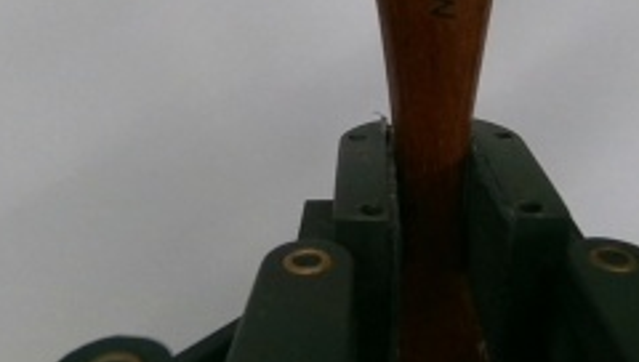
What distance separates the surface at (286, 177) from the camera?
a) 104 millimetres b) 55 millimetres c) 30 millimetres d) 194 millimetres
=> d
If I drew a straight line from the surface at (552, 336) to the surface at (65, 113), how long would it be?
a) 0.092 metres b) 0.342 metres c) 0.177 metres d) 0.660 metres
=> c
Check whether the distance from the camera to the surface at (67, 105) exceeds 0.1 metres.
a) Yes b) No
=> a
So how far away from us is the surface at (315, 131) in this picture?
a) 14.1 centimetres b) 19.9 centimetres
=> b
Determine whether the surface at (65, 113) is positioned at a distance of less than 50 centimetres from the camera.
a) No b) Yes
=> b
